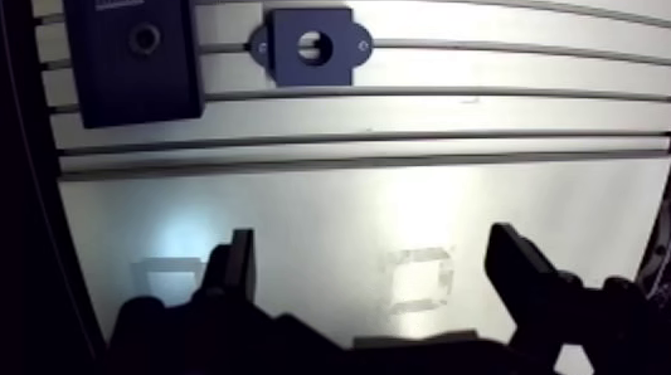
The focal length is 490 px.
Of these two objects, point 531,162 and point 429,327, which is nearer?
point 531,162

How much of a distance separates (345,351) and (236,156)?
42.4cm

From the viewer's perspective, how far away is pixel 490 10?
0.465 m

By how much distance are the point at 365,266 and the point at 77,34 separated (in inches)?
16.19

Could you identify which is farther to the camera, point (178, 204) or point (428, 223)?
point (428, 223)

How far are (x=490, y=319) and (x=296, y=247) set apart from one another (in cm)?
30.3

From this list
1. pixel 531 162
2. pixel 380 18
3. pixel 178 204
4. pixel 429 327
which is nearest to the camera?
pixel 380 18

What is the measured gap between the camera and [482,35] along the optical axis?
47.6 centimetres

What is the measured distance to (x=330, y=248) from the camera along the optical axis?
557 millimetres

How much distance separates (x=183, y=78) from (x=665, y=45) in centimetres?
59.1

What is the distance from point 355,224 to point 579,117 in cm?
30.5

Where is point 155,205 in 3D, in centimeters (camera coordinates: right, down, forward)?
(-19.6, 2.0, 50.3)

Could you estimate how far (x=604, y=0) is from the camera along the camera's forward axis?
0.472 metres

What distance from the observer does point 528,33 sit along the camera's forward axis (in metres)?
0.481

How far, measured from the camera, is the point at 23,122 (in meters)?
0.424

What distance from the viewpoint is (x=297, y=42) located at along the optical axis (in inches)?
17.26

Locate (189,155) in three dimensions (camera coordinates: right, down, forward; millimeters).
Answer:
(-154, -34, 496)

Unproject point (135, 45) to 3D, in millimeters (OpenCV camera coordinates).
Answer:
(-191, -137, 423)

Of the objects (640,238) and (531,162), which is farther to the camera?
(640,238)

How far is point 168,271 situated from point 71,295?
14.0 cm

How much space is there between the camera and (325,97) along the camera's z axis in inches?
19.20

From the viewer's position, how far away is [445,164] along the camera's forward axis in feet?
1.739

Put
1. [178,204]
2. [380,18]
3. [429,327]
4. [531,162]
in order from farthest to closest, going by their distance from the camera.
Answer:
[429,327] → [531,162] → [178,204] → [380,18]
